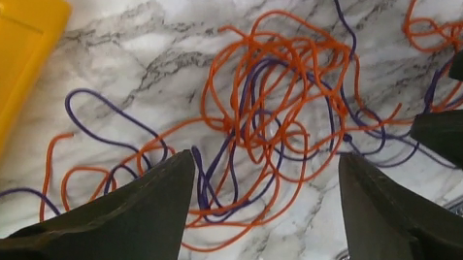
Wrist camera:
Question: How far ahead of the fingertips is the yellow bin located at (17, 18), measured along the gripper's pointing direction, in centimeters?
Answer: 3.6

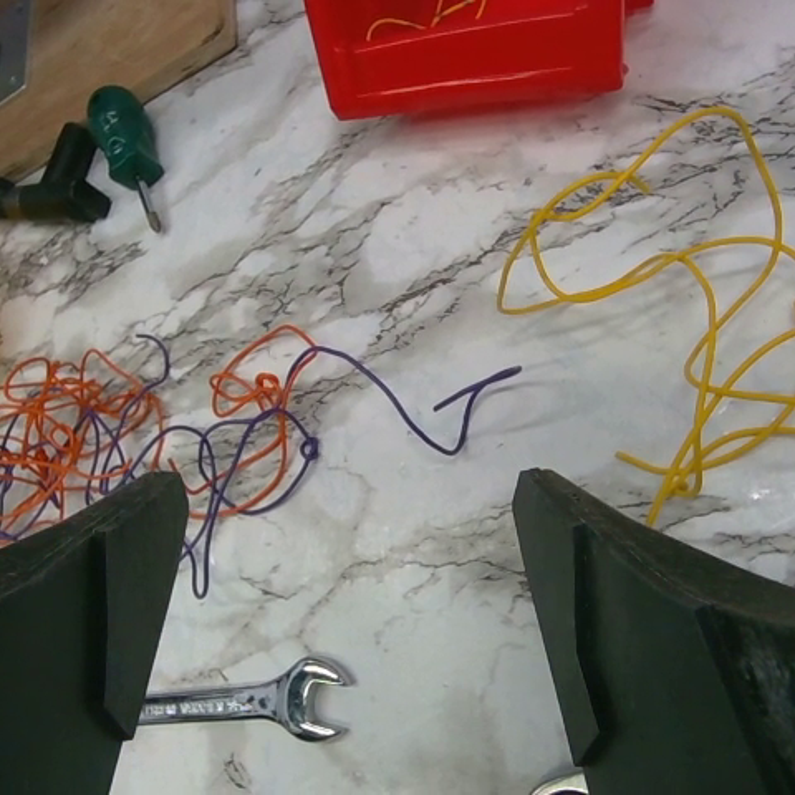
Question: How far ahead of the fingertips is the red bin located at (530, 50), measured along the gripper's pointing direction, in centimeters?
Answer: 16.1

